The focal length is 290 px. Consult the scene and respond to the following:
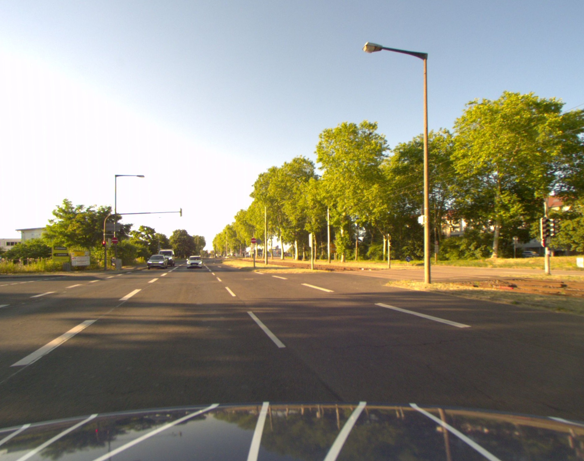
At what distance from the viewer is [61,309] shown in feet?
26.6

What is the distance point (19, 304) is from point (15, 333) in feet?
15.2

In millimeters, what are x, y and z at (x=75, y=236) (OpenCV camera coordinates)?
(-21523, 596, 26431)

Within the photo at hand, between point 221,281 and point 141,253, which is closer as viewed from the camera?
point 221,281

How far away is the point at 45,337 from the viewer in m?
5.35

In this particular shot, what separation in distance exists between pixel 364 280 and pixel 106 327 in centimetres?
1398

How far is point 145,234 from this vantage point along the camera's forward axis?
197 feet

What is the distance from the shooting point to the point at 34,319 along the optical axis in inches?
268

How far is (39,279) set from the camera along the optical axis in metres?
17.7

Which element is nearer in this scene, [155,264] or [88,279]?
[88,279]

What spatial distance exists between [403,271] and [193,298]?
1851 centimetres

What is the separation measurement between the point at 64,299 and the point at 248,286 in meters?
7.68

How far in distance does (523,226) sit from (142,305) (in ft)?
176

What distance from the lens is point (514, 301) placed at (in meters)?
8.97

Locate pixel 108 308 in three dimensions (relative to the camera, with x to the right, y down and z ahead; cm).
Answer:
(-580, 244, 827)

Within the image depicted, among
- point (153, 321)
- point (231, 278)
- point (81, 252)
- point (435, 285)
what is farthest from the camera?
point (81, 252)

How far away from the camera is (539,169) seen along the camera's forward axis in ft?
109

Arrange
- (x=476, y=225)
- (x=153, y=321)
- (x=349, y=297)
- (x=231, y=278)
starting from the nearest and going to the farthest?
1. (x=153, y=321)
2. (x=349, y=297)
3. (x=231, y=278)
4. (x=476, y=225)

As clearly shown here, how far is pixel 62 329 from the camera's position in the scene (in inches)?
235

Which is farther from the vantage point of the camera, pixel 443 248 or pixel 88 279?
pixel 443 248

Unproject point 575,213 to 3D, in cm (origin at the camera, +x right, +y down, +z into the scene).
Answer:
(3144, -167, 3558)

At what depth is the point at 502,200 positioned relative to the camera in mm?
36609

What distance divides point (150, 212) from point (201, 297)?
19.6m
